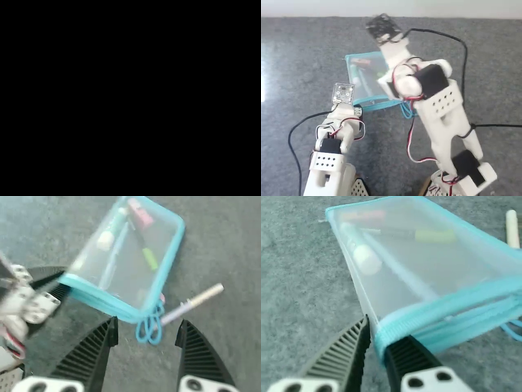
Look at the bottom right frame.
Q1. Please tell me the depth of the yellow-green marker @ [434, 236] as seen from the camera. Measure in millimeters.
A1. 205 millimeters

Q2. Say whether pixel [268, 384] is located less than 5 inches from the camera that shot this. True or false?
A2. false

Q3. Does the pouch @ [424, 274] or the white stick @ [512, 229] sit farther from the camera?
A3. the white stick

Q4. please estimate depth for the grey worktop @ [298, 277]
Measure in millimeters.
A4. 200 millimeters

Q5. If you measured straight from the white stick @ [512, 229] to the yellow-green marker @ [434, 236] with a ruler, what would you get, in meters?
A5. 0.090 meters

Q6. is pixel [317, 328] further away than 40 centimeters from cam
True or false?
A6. false

